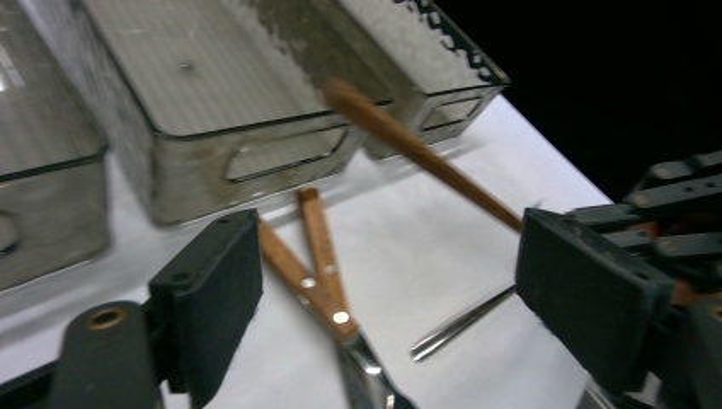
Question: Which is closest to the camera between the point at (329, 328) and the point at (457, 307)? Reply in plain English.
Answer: The point at (329, 328) is closer.

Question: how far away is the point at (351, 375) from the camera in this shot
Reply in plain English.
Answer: The point at (351, 375) sits about 20.3cm away.

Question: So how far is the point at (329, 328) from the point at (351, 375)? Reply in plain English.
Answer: 2.9cm or so.

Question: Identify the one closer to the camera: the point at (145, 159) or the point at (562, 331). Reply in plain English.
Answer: Going with the point at (562, 331).

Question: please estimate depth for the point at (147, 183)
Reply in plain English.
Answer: Estimated at 18.7cm.

